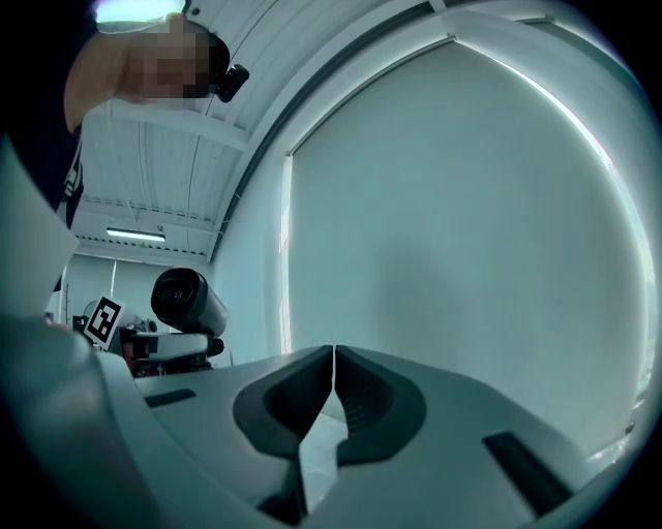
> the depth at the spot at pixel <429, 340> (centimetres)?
41.0 cm
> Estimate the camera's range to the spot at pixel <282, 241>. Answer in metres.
1.016 m
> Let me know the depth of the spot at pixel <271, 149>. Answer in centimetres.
123.2 cm
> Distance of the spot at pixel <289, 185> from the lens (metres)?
1.165 m
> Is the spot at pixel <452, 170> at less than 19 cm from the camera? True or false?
false
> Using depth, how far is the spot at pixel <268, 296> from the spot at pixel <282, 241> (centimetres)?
37.9 cm
